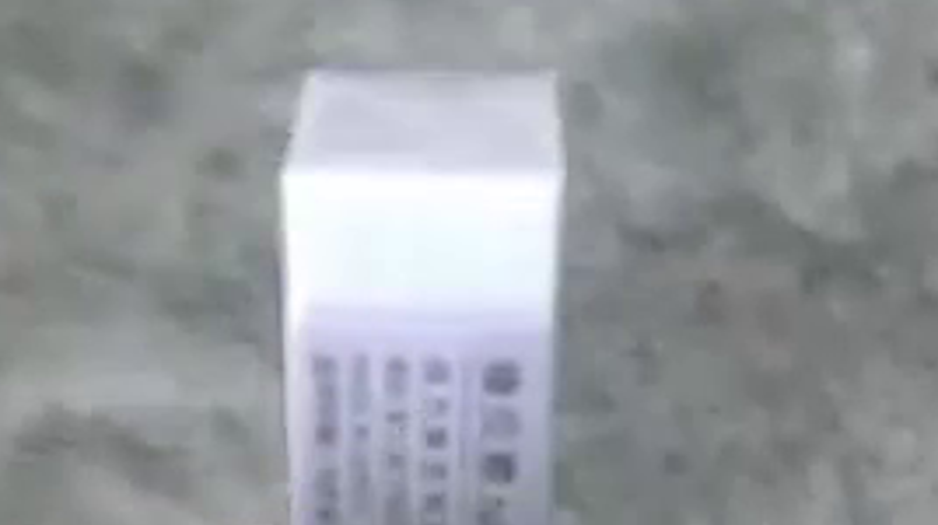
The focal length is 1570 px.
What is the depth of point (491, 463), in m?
0.11
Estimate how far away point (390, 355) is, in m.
0.11
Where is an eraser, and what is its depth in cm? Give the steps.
Pixel: (421, 292)
Endpoints: (292, 493), (551, 499)
Apparent span = sqrt((551 - 292)^2 + (499 - 493)^2) = 259 px
Physical span: about 1.9 cm
Distance = focal length * physical span / apparent span = 1570 * 1.9 / 259 = 11.5 cm
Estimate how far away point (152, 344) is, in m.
0.15
